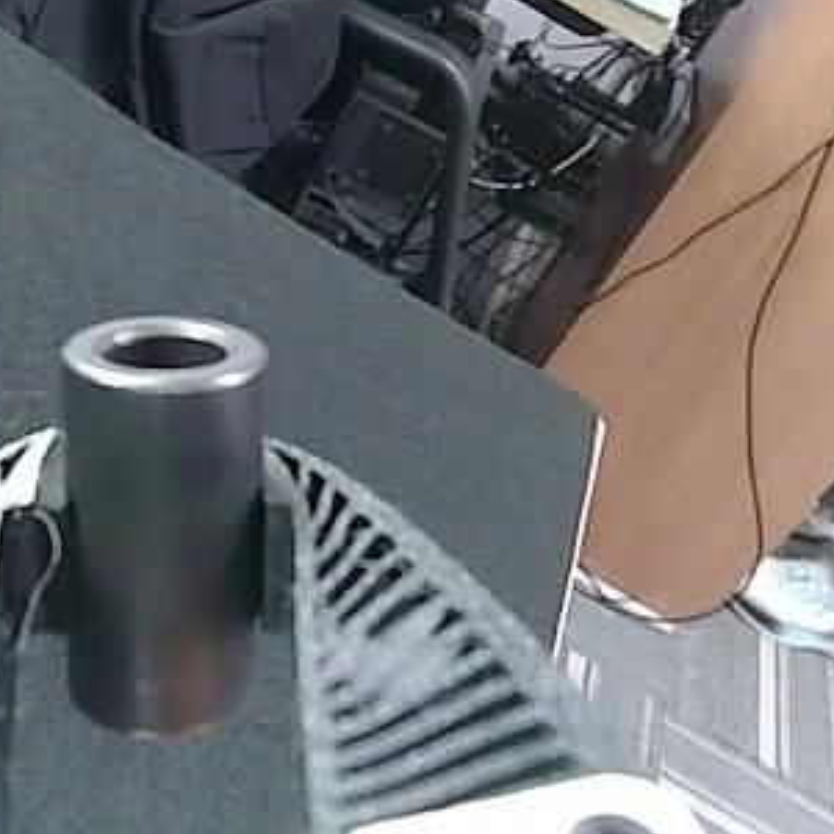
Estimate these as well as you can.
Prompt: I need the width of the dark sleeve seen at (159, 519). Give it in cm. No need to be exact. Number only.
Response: 2

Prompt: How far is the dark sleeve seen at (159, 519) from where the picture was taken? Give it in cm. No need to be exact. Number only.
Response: 12

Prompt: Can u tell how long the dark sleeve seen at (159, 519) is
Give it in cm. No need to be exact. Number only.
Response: 4

